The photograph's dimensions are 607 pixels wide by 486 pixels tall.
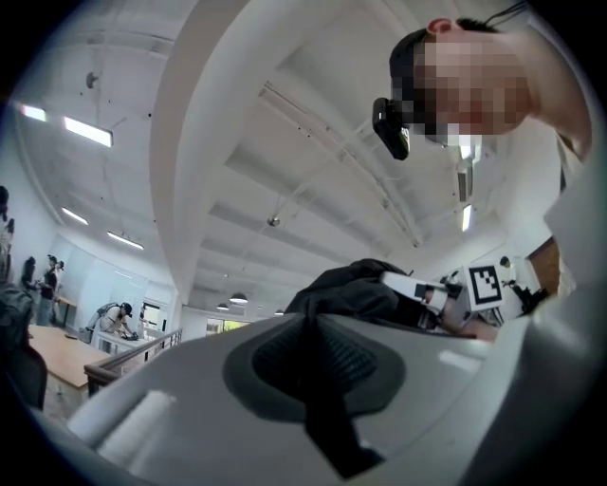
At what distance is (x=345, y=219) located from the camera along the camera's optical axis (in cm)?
349.7

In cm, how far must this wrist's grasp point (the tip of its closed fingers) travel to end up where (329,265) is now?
572.9

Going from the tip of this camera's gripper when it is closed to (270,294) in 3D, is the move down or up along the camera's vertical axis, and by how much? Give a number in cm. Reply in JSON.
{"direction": "down", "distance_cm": 263.9}

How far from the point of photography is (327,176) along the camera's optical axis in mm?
2412

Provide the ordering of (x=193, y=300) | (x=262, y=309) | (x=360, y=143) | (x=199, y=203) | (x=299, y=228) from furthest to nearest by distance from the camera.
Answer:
(x=262, y=309)
(x=193, y=300)
(x=299, y=228)
(x=199, y=203)
(x=360, y=143)

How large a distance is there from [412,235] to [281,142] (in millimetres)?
4293

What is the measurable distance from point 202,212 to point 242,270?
3.052 metres

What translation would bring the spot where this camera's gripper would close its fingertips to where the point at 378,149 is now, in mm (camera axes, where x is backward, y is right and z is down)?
(-1775, 1058, -1531)

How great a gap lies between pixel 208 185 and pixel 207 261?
3515 mm

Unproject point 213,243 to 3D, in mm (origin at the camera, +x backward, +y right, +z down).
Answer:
(-3888, -2989, 9)

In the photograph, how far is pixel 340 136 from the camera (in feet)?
5.621

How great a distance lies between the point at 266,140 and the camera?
5.883 feet

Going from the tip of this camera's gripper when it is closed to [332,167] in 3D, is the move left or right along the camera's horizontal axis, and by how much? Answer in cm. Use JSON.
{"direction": "right", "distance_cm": 35.7}

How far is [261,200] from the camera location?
9.187 ft

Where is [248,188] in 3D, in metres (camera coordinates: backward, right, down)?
(-2.514, -1.214, -1.057)

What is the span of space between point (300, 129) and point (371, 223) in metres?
2.914

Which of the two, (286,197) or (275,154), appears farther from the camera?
(286,197)

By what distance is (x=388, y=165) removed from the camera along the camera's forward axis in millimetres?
2120

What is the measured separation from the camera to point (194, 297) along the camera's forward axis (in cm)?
555.3

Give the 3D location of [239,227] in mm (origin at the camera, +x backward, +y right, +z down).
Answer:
(-3374, -1814, -402)

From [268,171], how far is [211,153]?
96.2 centimetres

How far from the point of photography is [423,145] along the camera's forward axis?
1.720 m

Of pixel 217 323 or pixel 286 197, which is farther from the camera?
pixel 217 323

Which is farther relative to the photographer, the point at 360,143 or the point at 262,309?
the point at 262,309

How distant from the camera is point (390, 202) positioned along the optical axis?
264.6cm

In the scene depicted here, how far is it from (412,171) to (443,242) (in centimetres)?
337.7

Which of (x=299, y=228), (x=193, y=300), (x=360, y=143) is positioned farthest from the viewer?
(x=193, y=300)
